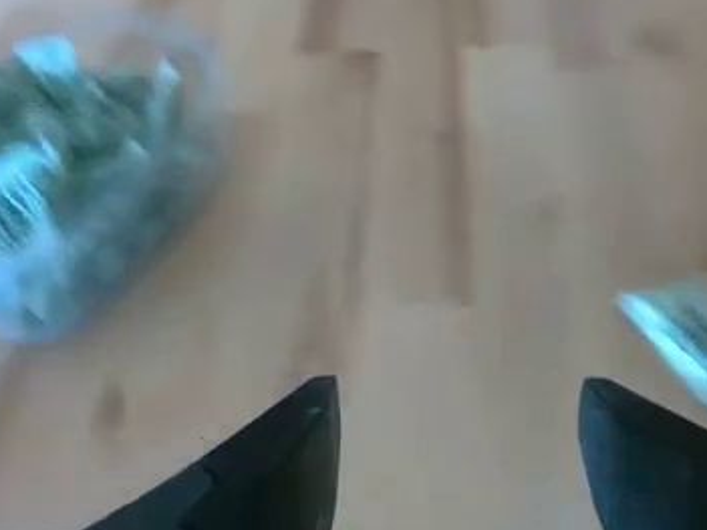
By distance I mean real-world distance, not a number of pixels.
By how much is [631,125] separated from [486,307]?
0.119 m

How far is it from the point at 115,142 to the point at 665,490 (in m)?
0.222

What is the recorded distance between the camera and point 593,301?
0.236m

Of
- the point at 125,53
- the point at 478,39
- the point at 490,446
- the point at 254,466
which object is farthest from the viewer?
the point at 125,53

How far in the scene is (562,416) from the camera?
0.211 meters

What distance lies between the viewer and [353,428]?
21.8 cm

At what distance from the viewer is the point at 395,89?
0.319 m

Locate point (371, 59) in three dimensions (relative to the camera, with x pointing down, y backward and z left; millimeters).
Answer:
(-104, -335, -10)

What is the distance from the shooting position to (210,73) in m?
0.342

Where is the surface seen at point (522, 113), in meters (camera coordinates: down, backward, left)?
(-0.070, -0.300, -0.079)

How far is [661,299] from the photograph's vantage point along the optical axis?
0.758 ft

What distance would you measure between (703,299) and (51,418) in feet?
0.781

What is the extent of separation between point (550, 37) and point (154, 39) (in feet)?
0.692

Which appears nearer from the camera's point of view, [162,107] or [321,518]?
[321,518]

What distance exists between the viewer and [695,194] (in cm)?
26.0

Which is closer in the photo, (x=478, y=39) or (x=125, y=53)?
(x=478, y=39)

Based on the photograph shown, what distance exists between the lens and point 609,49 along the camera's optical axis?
32.1 centimetres
